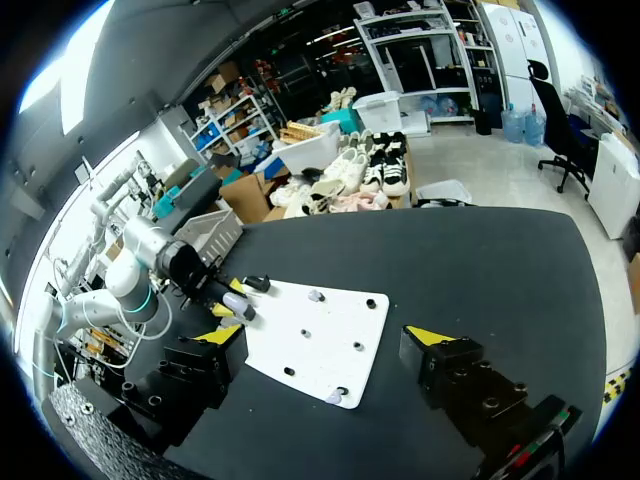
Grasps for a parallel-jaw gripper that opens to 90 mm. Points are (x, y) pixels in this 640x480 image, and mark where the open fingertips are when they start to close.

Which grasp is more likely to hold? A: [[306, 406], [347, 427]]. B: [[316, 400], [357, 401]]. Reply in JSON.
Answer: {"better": "B", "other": "misses"}

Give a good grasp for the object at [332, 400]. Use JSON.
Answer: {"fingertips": [[326, 389], [352, 401]]}

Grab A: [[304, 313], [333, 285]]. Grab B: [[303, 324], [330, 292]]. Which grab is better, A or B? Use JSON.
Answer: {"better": "A", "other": "slips"}

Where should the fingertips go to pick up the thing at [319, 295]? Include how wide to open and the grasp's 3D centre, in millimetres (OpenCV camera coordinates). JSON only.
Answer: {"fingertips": [[302, 309], [333, 286]], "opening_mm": 58, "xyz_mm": [-10, 71, 312]}

